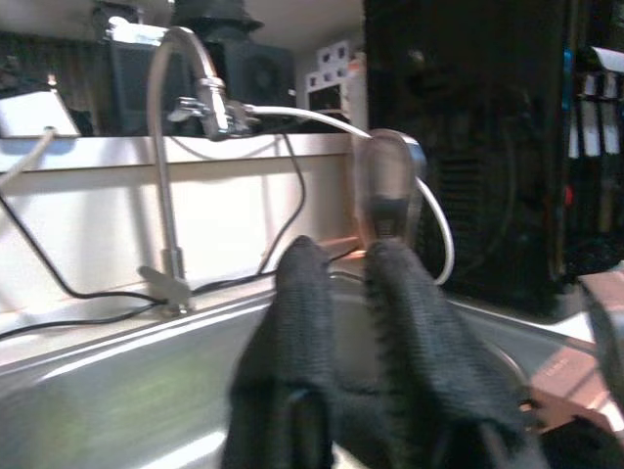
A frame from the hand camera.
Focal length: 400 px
Estimate the distance that separates the spot at (191,37) and the spot at (135,67).
Options: 481 mm | 281 mm
-> 281 mm
i need the depth for the spot at (271,247)
Options: 640 mm | 298 mm | 139 mm
-> 640 mm
Please report how much more distance separates the camera from the spot at (135,67) than from the spot at (477,196).
Options: 51 mm | 103 mm | 13 mm | 26 mm
-> 103 mm
